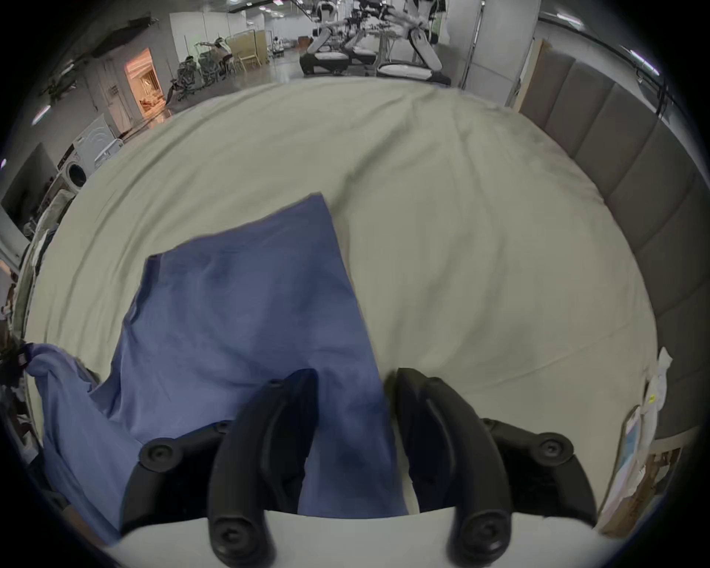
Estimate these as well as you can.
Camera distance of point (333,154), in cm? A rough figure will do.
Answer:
18 cm
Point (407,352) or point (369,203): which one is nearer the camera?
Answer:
point (407,352)
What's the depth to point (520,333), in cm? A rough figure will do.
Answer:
11 cm
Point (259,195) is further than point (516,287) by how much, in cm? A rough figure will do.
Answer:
3 cm
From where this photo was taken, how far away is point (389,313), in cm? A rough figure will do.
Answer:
12 cm
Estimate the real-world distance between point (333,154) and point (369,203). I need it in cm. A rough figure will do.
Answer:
8 cm
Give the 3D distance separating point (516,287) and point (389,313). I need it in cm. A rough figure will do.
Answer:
10 cm
